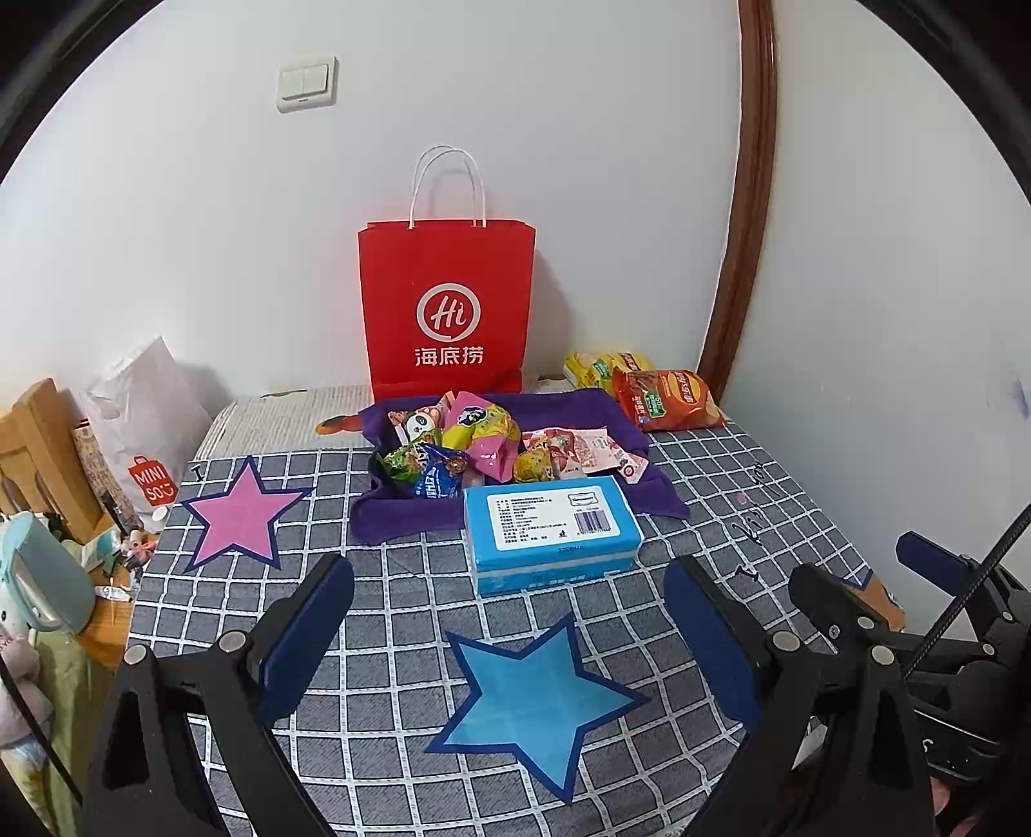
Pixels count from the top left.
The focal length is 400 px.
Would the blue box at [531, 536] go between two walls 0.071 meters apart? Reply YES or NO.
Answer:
NO
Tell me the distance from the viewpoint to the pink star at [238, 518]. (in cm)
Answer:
38.1 centimeters
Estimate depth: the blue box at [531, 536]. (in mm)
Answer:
339 millimeters
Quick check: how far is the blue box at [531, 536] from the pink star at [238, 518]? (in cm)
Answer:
34.0 centimeters
